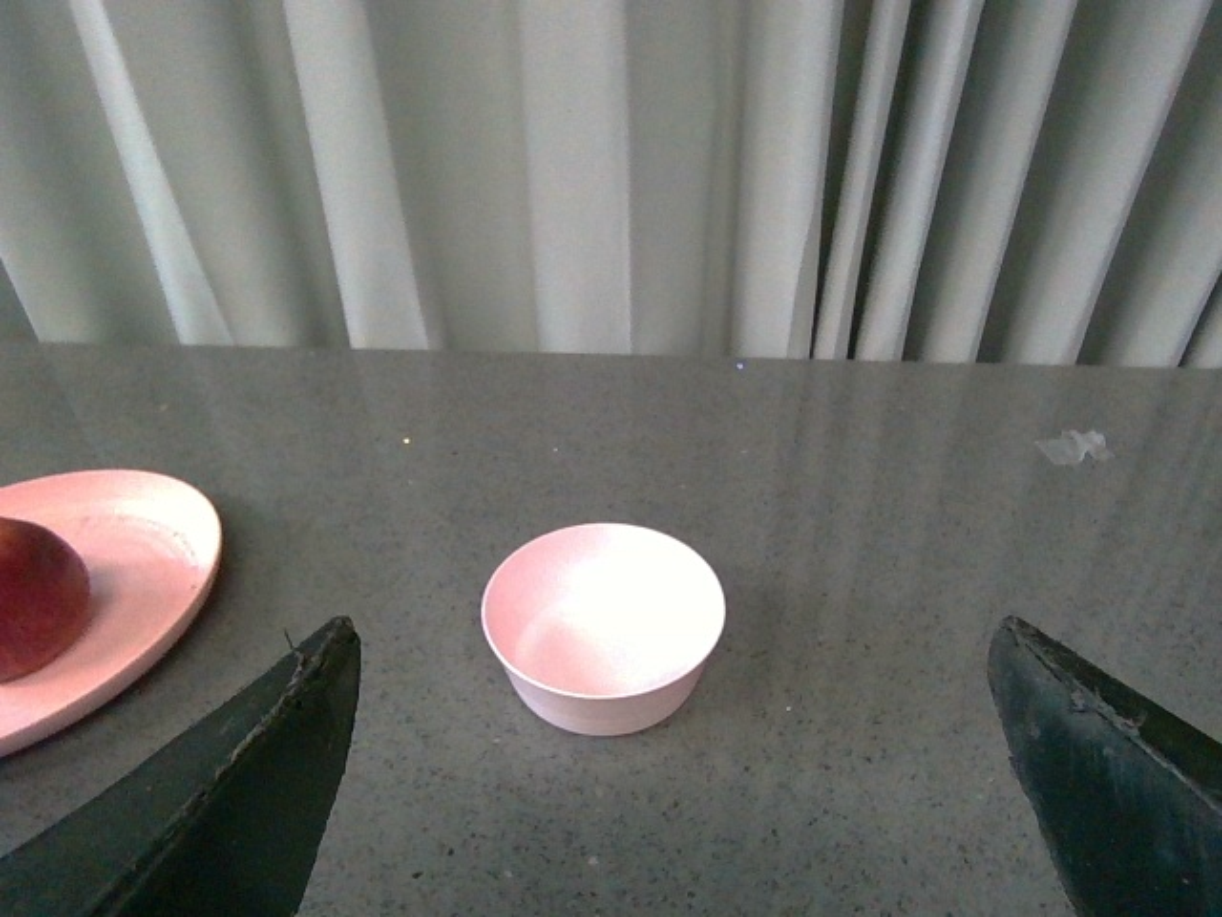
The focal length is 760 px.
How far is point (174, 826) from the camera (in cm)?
6.4
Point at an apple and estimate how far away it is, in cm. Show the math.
Position in the image: (39, 598)
Edges: (45, 530), (45, 665)
Apparent size = 665 - 530 = 135 px
True size ≈ 7.2 cm
Depth = focal length · true size / apparent size = 760 · 7.2 / 135 = 40.5 cm
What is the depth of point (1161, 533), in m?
0.50
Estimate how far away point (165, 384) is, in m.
0.70
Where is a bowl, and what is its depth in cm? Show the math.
Position in the image: (606, 627)
Edges: (495, 572), (700, 675)
Apparent size = √((700 - 495)² + (675 - 572)²) = 229 px
True size ≈ 12.2 cm
Depth = focal length · true size / apparent size = 760 · 12.2 / 229 = 40.5 cm
